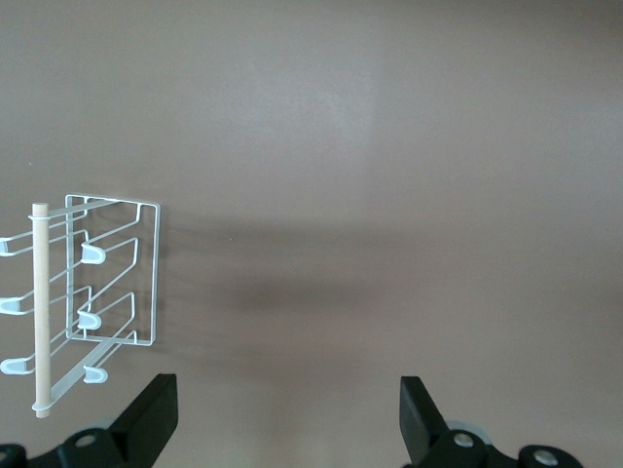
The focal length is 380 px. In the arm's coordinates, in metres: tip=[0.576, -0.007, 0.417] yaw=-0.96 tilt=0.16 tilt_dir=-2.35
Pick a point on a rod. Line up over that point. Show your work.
Rod: at (40, 218)
Where the gripper would land: (299, 212)
Error right in the picture ≈ -0.262 m
Error up in the picture ≈ 0.032 m
Picture right, in the arm's axes = (cos(yaw), sin(yaw)) = (cos(-0.96), sin(-0.96)) = (0.574, -0.819)
Picture up, in the arm's axes = (-sin(yaw), cos(yaw)) = (0.819, 0.574)
Move = error right × picture right + error up × picture up = -0.262 × (0.574, -0.819) + 0.032 × (0.819, 0.574) = (-0.124, 0.233) m
Goal = tip + move = (0.576, -0.007) + (-0.124, 0.233) = (0.452, 0.226) m
Distance to move = √((-0.124)² + 0.233²) = 0.264 m
Lined up before the move (within 0.02 m)? 0.264 ≥ 0.02, so no
